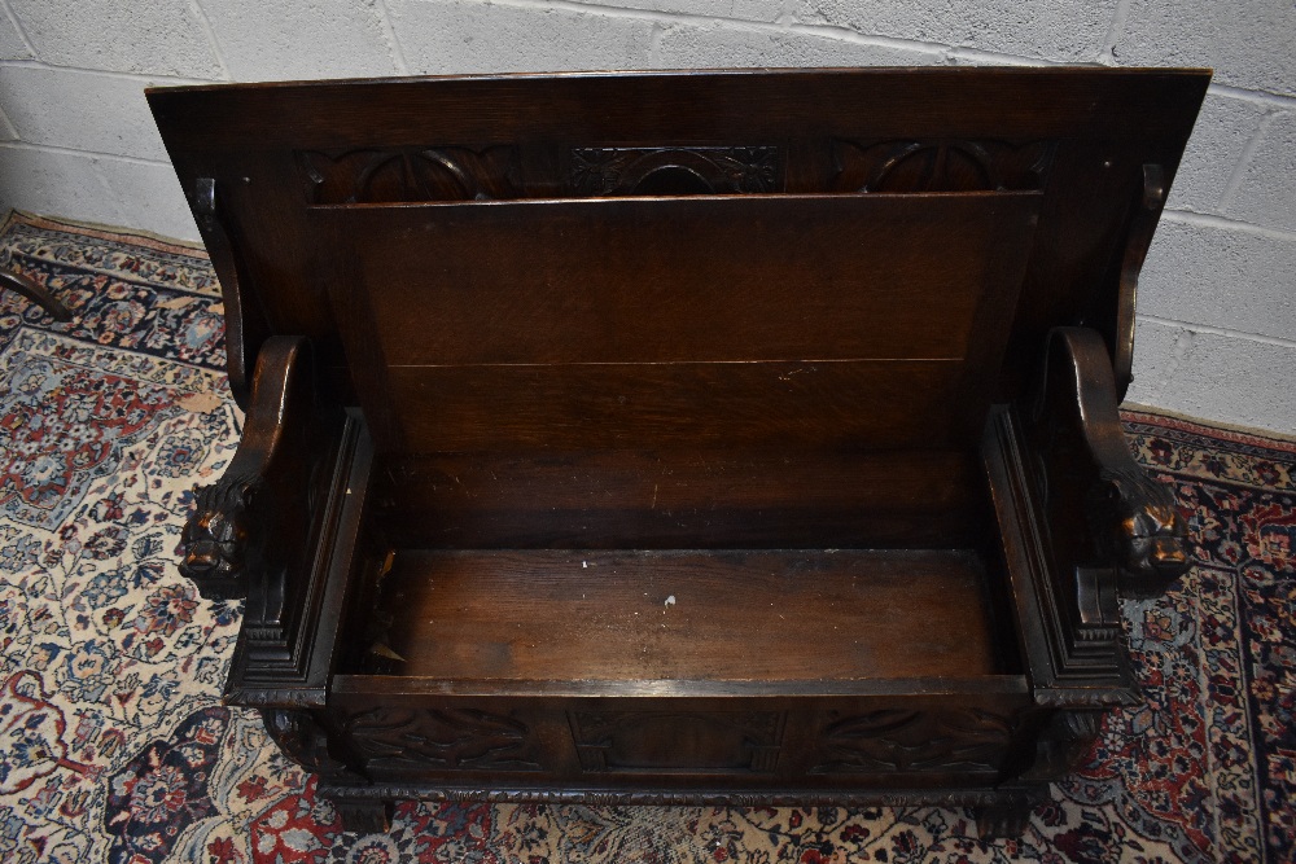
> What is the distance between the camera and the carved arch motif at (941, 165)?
149 centimeters
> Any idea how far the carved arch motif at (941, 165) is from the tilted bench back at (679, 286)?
30 centimeters
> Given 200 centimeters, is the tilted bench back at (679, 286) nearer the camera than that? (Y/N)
Y
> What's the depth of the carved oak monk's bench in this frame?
169 centimeters
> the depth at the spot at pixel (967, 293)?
156 centimeters
